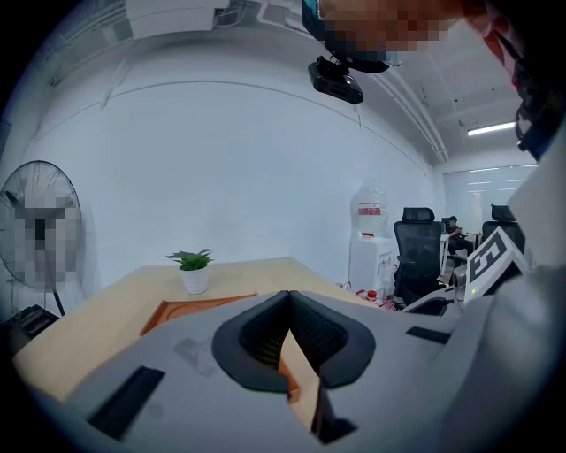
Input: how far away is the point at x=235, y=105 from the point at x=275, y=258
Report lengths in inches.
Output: Approximately 43.9 inches.
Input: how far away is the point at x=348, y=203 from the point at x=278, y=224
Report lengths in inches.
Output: Approximately 26.9 inches.
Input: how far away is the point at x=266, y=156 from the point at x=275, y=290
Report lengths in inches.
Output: Approximately 31.4 inches.
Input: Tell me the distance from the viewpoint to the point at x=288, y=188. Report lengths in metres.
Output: Looks like 0.894 metres.
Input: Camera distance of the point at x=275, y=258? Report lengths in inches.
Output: The point at x=275, y=258 sits about 34.0 inches away.
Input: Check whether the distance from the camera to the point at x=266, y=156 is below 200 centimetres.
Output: Yes
